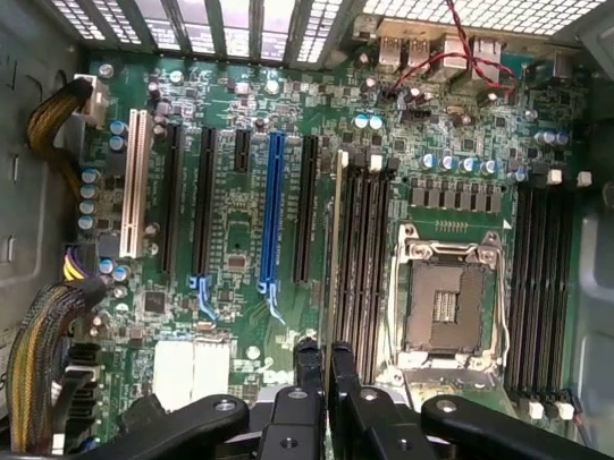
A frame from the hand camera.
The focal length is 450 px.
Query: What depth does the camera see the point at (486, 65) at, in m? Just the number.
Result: 0.263
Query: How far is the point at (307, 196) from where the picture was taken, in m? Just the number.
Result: 0.269
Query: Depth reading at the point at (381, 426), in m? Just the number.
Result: 0.094
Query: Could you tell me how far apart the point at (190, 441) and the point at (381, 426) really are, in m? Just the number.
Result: 0.040
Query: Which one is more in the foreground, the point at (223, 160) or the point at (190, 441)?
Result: point at (190, 441)
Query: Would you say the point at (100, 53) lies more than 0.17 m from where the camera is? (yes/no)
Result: Yes
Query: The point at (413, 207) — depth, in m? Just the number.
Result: 0.287
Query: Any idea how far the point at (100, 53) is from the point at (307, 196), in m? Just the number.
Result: 0.151
